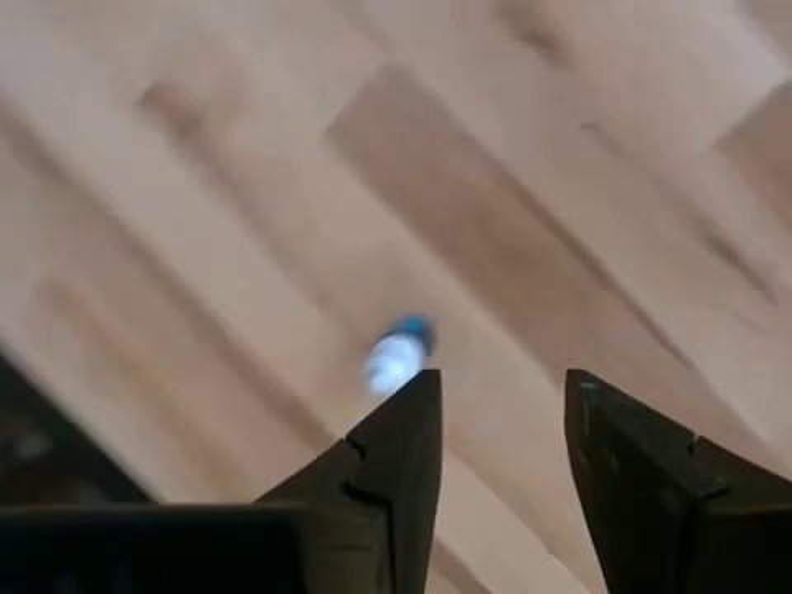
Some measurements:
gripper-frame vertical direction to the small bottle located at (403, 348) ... down
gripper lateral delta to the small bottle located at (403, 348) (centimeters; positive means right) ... -3.0
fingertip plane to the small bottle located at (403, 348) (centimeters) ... 7.2
